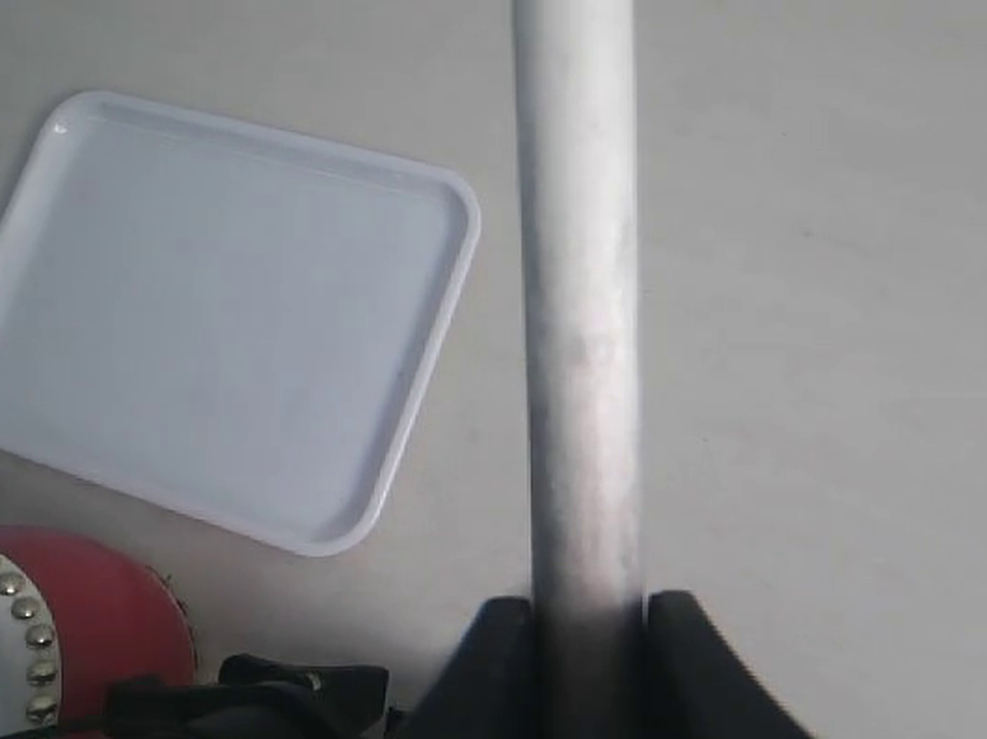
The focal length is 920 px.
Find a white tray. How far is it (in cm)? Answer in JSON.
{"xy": [94, 356], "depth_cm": 48.0}
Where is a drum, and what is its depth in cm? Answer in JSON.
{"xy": [84, 617], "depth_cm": 37.1}
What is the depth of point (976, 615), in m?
0.369
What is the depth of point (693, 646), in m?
0.100
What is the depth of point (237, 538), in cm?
44.2
